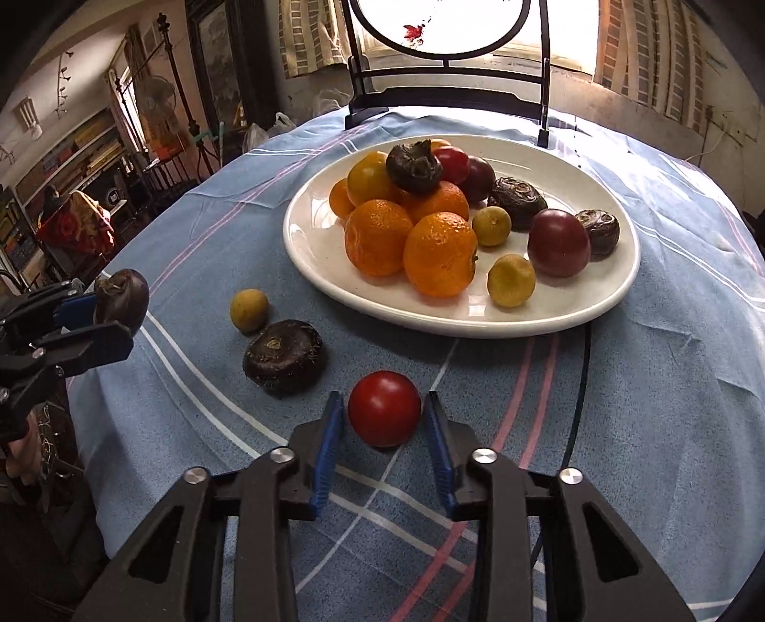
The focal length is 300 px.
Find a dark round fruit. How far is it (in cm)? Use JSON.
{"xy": [285, 359], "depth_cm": 13.3}
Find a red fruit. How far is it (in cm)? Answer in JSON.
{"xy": [383, 402], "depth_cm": 10.8}
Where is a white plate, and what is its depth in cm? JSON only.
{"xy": [559, 303], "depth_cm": 14.2}
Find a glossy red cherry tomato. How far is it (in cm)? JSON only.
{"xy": [453, 158], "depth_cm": 17.1}
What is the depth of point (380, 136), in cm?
36.4
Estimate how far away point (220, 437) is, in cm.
12.9
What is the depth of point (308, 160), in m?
0.352
